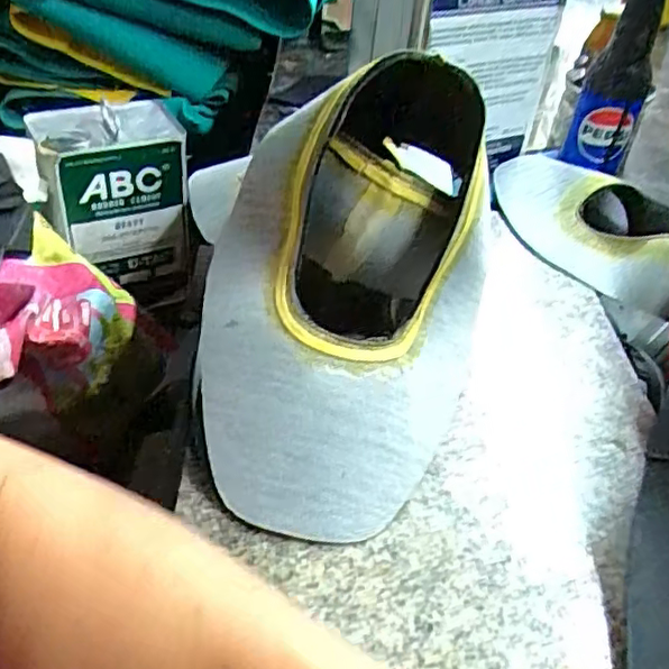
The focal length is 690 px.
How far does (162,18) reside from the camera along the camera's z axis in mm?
1018

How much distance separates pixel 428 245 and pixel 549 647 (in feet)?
0.676

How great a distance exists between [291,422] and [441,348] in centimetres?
10.1

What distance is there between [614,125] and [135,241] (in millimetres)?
522

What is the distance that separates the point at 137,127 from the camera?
30.49 inches

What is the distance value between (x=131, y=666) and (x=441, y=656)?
0.434 feet

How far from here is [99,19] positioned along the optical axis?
100.9cm

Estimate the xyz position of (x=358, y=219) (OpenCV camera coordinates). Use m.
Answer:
(0.013, -0.061, 0.363)

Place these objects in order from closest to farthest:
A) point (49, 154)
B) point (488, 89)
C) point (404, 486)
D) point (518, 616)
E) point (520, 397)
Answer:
point (518, 616) < point (404, 486) < point (520, 397) < point (488, 89) < point (49, 154)

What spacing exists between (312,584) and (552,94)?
580mm

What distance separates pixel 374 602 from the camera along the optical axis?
11.95 inches

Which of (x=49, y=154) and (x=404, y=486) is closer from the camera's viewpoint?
(x=404, y=486)

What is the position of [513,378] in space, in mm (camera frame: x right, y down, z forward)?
(110, 27, 423)

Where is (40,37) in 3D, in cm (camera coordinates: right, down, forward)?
(-42.3, -42.8, 98.9)

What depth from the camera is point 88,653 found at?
223 mm

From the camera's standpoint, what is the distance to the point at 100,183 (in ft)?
2.382

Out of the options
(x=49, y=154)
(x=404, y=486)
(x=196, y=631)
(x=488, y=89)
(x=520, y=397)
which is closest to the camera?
(x=196, y=631)

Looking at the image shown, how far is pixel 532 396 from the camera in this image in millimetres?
414

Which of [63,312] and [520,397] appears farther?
[63,312]

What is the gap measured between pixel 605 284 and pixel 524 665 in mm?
306

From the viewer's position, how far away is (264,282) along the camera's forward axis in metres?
0.353

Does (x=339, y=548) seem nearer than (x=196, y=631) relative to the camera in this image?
No

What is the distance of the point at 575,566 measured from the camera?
327 millimetres
